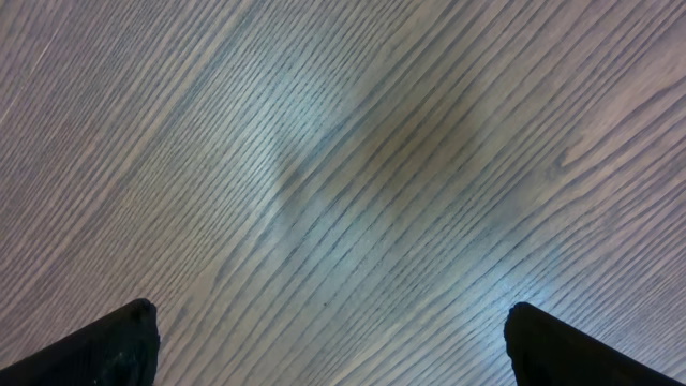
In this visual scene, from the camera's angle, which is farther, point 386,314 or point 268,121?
point 386,314

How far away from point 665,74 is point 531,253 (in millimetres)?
127

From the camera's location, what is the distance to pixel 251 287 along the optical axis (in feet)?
0.793

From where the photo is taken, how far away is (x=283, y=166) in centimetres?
22.2

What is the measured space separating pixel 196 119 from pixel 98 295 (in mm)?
151

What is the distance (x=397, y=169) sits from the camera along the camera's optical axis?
0.218 meters

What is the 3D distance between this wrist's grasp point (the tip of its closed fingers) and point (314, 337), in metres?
0.168

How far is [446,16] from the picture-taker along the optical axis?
7.82 inches

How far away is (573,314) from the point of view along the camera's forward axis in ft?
0.760

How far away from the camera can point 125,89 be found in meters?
0.218

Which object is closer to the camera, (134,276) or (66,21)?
(66,21)

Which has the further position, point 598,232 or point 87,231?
point 87,231

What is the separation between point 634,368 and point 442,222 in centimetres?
16.4

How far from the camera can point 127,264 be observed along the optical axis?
243 mm

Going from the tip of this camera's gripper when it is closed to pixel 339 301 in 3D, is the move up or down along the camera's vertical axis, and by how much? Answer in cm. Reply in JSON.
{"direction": "down", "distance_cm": 4.1}

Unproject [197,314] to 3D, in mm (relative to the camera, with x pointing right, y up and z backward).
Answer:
(-102, -88, -249)

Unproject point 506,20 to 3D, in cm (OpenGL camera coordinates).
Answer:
(9.5, 9.8, -19.7)

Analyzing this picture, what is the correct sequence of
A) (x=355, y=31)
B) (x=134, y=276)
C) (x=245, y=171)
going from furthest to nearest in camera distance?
1. (x=134, y=276)
2. (x=245, y=171)
3. (x=355, y=31)

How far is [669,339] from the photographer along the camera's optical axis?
0.760 ft

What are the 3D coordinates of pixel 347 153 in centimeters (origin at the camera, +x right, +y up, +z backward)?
(0.5, 2.4, -21.8)

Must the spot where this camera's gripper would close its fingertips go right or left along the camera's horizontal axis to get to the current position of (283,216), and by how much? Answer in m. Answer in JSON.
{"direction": "left", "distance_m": 0.037}

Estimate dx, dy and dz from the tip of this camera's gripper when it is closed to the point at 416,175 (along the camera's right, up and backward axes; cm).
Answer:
(4.8, 4.5, -12.4)

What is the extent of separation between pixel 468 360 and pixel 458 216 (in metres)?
0.107

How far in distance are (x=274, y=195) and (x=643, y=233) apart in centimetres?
23.6

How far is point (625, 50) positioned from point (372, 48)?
0.144m

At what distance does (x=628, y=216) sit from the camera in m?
0.216

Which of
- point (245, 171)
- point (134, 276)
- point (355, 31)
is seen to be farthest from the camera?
point (134, 276)
